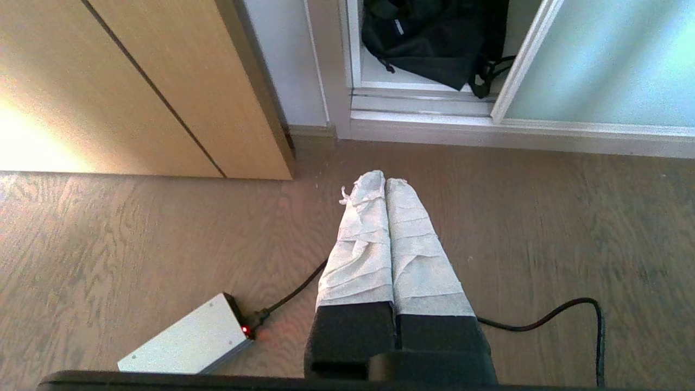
As far as I can tell, the black bag @ <429, 38> is 77.7cm from the camera.
The grey box @ <188, 341> sits 62.2cm from the camera.
The distance from the camera to the wood floor @ <543, 228> is 74.5cm.
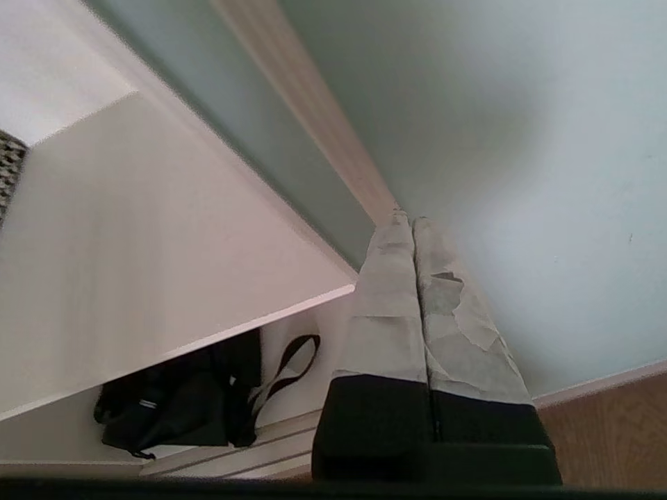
As far as I can tell, pixel <169, 189> is 64.6cm from the camera.
Pixel <35, 332> sits 63.3cm from the camera.
The distance from the camera to pixel <1, 150> is 79.7cm.
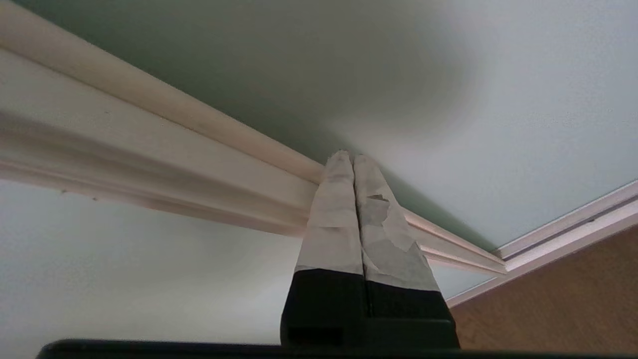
As far as I can tell, pixel <505, 242> is 59.6cm from the camera.
Pixel <531, 232> sits 59.0cm from the camera.
The distance from the camera to pixel <553, 291> is 63.8cm.
